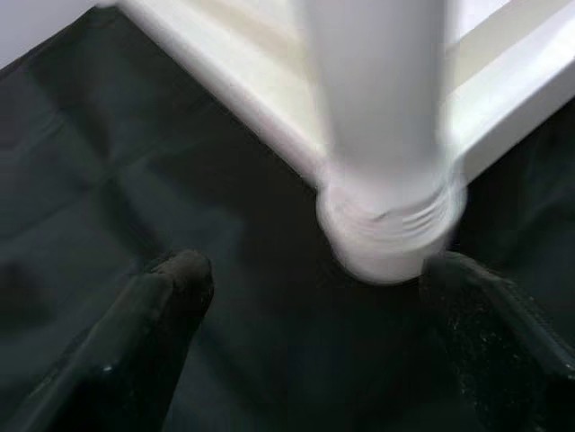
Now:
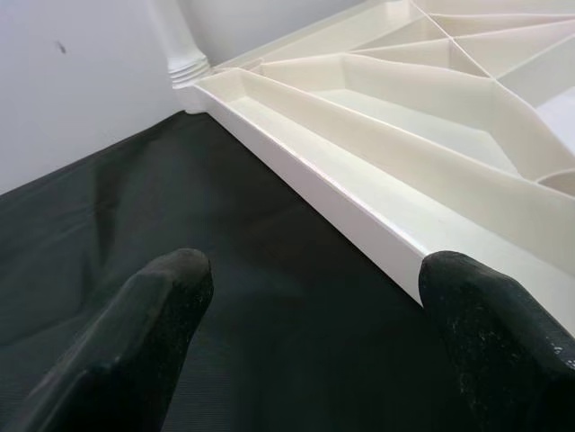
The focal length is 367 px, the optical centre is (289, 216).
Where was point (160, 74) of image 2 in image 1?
out of view
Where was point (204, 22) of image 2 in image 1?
out of view
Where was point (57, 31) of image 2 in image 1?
out of view
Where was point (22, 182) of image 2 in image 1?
out of view
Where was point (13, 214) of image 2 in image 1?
out of view
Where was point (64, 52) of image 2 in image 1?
out of view
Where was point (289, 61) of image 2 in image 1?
out of view
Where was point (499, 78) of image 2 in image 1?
out of view
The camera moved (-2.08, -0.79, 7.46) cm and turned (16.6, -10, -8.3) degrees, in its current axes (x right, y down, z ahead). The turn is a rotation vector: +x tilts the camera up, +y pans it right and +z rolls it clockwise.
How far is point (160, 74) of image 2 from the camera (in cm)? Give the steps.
In image 1: out of view, so can't triangulate
Estimated depth: about 40.9 cm
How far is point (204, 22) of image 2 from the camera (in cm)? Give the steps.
In image 1: out of view, so can't triangulate
Estimated depth: about 41.4 cm
